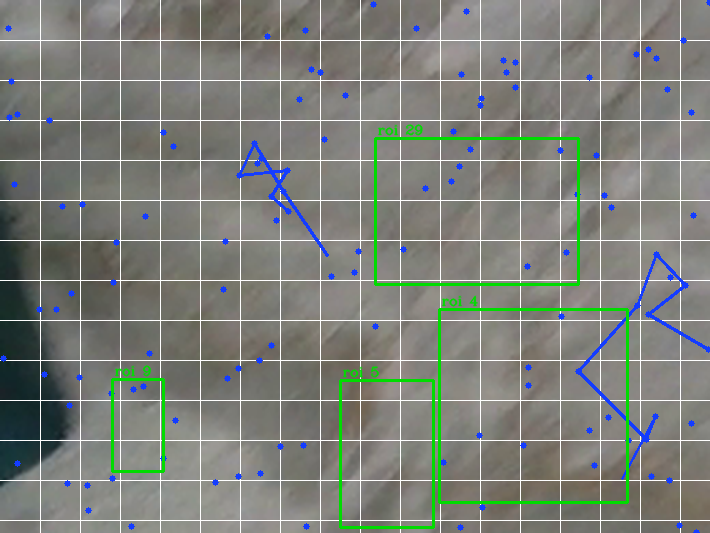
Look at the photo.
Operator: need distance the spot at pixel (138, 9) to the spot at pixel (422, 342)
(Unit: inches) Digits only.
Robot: 7.1
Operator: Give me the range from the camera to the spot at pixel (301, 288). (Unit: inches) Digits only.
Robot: 12.2
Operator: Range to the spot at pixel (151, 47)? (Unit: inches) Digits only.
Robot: 15.0
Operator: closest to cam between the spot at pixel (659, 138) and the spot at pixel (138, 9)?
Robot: spot at pixel (659, 138)
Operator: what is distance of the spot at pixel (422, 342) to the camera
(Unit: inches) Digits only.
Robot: 11.3
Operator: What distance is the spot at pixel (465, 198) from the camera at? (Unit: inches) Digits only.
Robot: 12.1
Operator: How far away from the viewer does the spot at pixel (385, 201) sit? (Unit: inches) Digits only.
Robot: 12.4
